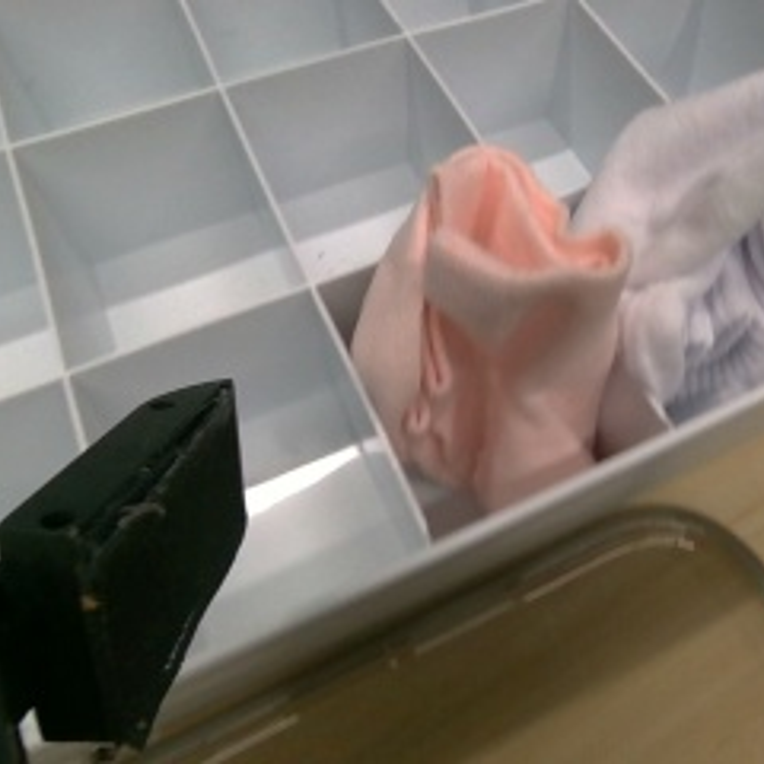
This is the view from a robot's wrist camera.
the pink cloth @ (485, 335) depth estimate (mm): 147
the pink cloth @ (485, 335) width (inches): 2
